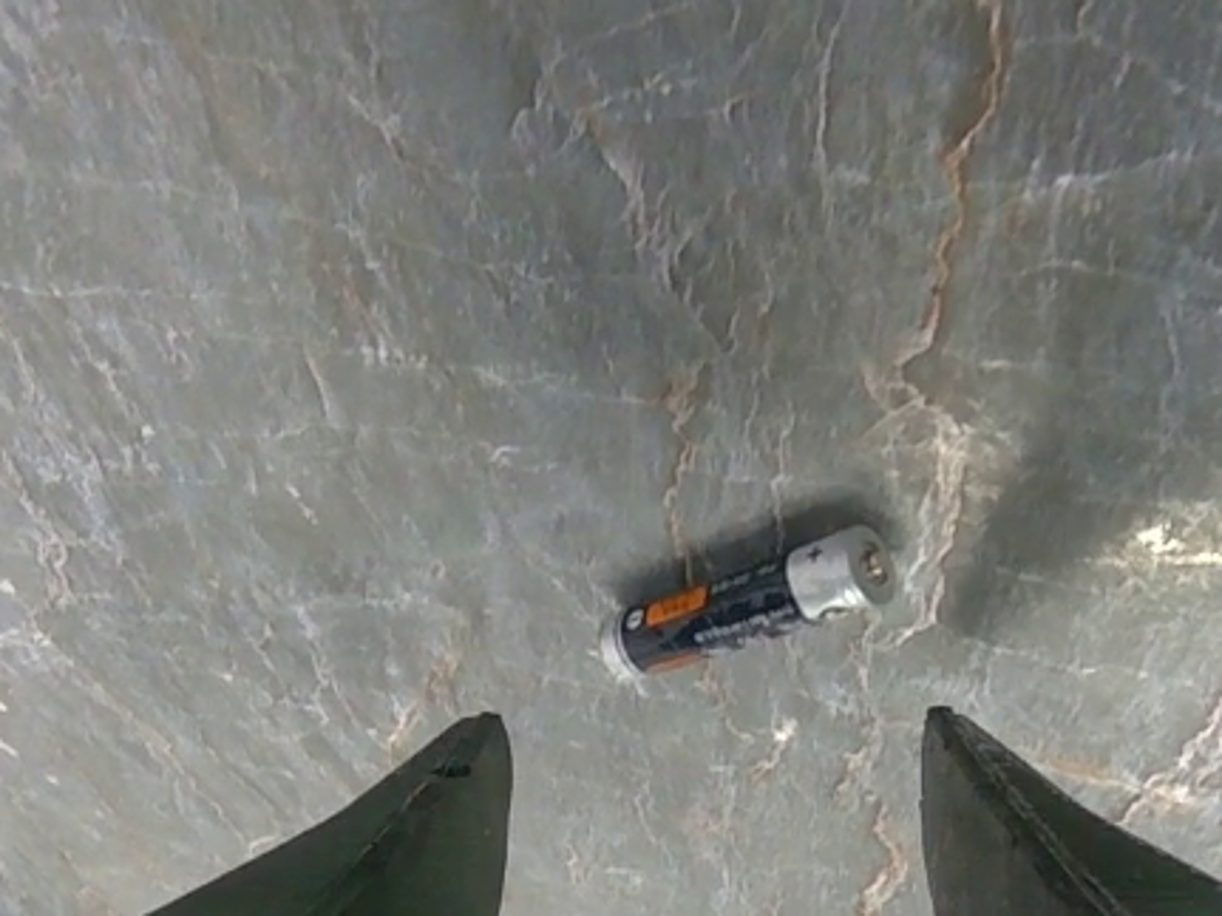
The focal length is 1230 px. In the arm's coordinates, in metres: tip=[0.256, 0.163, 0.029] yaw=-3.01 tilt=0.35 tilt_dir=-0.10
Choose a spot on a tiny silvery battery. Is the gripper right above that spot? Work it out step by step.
Tiny silvery battery: pixel (834, 577)
Spot straight below the gripper: (755, 651)
Offset right in the image ≈ 0.009 m
Offset up in the image ≈ 0.016 m
Image right, in the arm's axes = (cos(yaw), sin(yaw)) = (cos(-3.01), sin(-3.01)) = (-0.991, -0.131)
Image up, in the arm's axes = (-sin(yaw), cos(yaw)) = (0.131, -0.991)
Move = offset right × image right + offset up × image up = 0.009 × (-0.991, -0.131) + 0.016 × (0.131, -0.991) = (-0.007, -0.017) m
Goal = tip + move = (0.256, 0.163) + (-0.007, -0.017) = (0.249, 0.146) m
Length of the move = √((-0.007)² + (-0.017)²) = 0.018 m
Lined up (within 0.02 m)? 0.018 < 0.02, so yes
